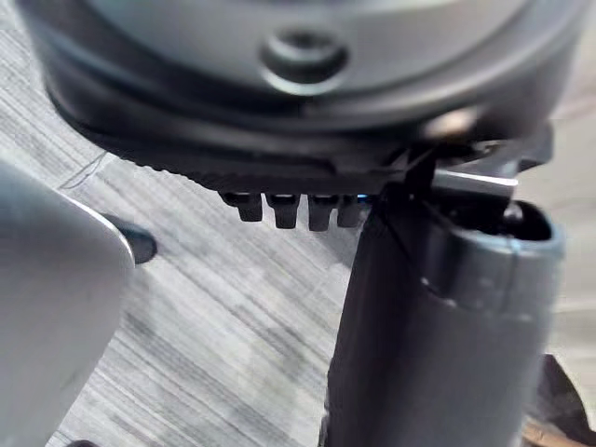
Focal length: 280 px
how far away is point (x=145, y=337) from the camera in this shot -> ~47.8 cm
What's the range from the camera to point (x=536, y=88)? -> ~4.1 cm
Point (x=117, y=64) or point (x=26, y=74), farther from camera? -> Point (x=26, y=74)
How long would a straight line from point (x=145, y=337) to point (x=285, y=353) be? -> ~24.8 cm
Give me the depth of point (x=117, y=411). -> ~46.1 cm
